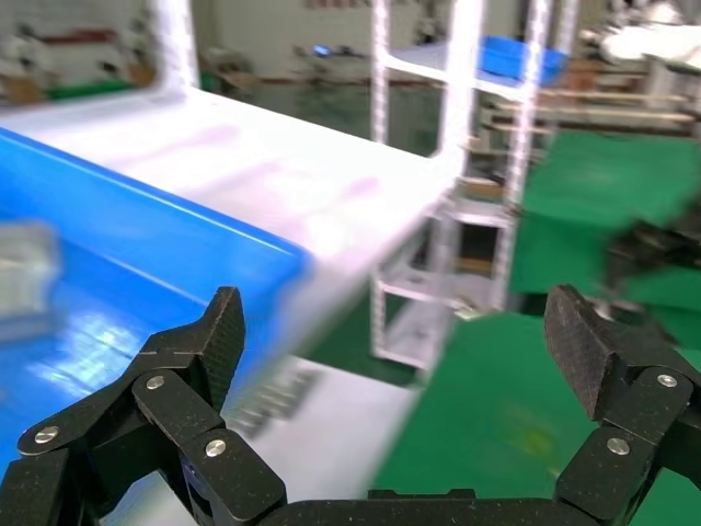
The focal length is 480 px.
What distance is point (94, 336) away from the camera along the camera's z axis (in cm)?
31.0

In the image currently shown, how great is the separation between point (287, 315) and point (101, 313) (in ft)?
0.417

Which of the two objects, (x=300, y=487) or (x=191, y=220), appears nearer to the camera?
(x=191, y=220)

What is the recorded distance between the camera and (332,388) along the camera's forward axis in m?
0.944

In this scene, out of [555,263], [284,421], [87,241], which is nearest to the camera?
[87,241]

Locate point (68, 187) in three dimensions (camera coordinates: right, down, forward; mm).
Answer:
(-219, -58, 373)

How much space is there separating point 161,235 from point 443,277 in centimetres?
54.8

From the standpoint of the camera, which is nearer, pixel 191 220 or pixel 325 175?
pixel 191 220

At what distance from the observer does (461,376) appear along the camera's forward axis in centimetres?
75.2

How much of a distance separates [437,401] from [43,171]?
1.857ft

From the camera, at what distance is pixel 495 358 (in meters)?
0.794

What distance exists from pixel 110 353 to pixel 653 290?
68.73 inches

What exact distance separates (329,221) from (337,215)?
0.020m

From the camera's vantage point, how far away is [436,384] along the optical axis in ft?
2.415

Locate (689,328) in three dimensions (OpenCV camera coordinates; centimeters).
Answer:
(113.8, 21.9, 156.2)

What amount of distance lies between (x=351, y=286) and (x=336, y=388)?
587mm

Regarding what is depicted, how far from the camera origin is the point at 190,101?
0.813 metres

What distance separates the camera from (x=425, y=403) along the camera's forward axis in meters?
0.697

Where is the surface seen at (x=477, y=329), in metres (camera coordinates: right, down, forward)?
(0.231, 0.121, 0.862)

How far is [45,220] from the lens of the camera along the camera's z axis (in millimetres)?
403

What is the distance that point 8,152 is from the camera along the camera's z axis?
0.390 metres

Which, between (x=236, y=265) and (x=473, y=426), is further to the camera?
(x=473, y=426)

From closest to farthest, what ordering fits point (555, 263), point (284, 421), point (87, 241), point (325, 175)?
1. point (87, 241)
2. point (325, 175)
3. point (284, 421)
4. point (555, 263)
